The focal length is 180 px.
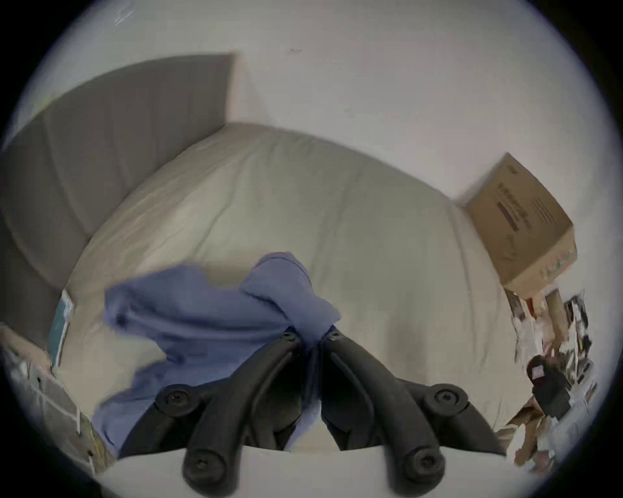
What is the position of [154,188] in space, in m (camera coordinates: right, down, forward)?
(-0.421, -0.164, 0.358)

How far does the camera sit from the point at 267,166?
1.711ft

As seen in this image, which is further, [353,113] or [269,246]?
[353,113]

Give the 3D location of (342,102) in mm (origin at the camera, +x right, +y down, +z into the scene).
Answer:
(135, -661, 647)

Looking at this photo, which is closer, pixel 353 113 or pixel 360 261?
pixel 360 261

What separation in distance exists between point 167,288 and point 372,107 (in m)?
0.953

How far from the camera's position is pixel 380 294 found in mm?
358

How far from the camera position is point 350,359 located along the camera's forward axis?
0.231 feet

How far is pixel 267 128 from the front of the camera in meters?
0.742

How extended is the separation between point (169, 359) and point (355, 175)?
0.732 meters

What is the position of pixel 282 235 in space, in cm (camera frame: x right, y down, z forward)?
(-6.1, -2.9, 37.8)

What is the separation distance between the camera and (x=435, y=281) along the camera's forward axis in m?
0.427

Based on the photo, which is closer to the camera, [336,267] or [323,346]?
[323,346]

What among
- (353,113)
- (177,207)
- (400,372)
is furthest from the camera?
(353,113)

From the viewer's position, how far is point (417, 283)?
40.5 cm

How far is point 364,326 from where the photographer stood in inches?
12.11

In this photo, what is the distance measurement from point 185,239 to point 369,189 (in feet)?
1.860

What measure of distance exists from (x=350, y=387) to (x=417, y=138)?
1.011 metres

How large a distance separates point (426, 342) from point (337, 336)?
358 mm

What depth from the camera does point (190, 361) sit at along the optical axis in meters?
0.189

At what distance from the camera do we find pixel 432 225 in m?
0.606

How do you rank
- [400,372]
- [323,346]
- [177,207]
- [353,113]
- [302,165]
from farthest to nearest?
[353,113] → [302,165] → [177,207] → [400,372] → [323,346]

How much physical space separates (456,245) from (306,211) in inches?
24.04
